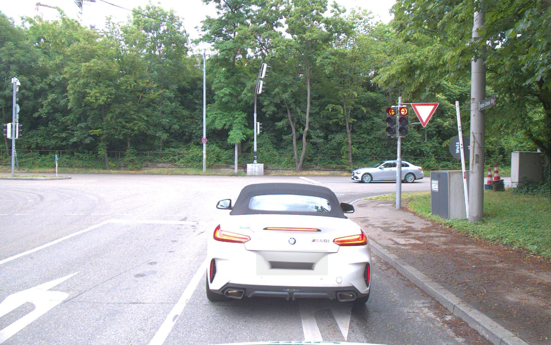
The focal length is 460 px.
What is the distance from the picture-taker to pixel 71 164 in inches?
1570

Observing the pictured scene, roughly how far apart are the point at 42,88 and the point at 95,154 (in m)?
6.65

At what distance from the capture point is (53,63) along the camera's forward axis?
3762cm

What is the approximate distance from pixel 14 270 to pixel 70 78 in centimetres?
3395

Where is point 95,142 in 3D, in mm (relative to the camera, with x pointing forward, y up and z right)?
(40413, 2240, -16096)

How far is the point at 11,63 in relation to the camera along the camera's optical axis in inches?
1465

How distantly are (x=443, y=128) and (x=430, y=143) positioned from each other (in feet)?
5.87

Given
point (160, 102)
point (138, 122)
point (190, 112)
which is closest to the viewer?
point (138, 122)

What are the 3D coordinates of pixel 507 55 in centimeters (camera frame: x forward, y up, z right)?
(960, 226, 471)

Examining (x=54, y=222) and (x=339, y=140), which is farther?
(x=339, y=140)

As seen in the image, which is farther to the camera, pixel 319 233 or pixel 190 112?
pixel 190 112

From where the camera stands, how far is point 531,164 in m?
19.5

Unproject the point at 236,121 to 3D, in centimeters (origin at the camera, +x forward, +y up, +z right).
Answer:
(4003, 395, -378)

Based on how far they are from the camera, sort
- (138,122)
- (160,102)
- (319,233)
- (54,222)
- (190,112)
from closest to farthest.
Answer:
(319,233)
(54,222)
(138,122)
(160,102)
(190,112)

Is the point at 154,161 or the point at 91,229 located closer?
the point at 91,229

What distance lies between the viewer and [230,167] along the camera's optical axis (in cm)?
4061

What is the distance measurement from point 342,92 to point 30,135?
2736 cm

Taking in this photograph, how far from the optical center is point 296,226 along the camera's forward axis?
4.62 m

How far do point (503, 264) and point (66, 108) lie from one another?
129ft

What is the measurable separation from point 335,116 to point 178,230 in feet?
109

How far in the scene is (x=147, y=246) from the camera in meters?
8.62

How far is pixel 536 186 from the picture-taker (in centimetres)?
1903

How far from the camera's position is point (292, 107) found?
39570mm
